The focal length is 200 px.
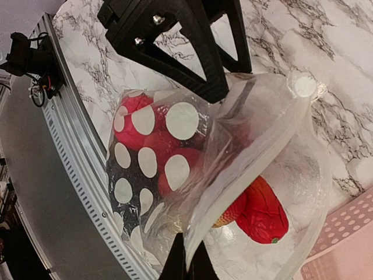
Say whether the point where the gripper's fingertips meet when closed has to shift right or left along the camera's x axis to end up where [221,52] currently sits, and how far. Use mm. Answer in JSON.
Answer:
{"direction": "right", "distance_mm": 35}

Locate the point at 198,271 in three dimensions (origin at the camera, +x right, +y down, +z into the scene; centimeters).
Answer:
(0.6, 4.7, 6.0)

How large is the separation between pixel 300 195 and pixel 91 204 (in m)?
0.379

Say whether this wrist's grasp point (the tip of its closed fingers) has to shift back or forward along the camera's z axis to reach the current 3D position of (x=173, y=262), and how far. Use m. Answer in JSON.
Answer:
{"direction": "back", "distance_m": 0.028}

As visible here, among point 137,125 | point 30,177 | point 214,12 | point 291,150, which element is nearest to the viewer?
point 214,12

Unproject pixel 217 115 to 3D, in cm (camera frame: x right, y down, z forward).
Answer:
(2.7, -1.7, 14.7)

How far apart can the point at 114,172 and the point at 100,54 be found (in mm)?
258

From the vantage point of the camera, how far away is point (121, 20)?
10.7 cm

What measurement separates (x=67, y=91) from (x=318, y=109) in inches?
18.52

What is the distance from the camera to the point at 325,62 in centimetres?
21.3

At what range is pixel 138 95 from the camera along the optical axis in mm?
202

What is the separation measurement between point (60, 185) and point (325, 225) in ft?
1.718

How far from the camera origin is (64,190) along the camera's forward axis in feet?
1.342

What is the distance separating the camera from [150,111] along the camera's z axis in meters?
0.178

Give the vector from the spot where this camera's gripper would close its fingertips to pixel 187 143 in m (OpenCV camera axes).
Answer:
(0.004, -0.048, 0.063)

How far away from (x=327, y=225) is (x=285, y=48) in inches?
9.59

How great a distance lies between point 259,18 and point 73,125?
397 millimetres

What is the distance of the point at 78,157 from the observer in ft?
1.248

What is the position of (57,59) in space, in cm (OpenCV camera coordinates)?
(-30.0, -19.1, 40.0)

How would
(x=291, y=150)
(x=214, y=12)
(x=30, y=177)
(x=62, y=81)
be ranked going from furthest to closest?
(x=30, y=177) → (x=62, y=81) → (x=291, y=150) → (x=214, y=12)

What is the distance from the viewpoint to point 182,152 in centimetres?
15.9

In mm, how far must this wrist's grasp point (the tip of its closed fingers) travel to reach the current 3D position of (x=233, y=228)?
209

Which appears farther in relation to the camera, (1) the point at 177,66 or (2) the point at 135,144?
(2) the point at 135,144

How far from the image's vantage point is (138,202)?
186 millimetres

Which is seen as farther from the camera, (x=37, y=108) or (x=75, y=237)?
(x=37, y=108)

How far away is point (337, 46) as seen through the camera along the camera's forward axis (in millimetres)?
203

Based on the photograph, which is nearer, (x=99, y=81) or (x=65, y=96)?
(x=99, y=81)
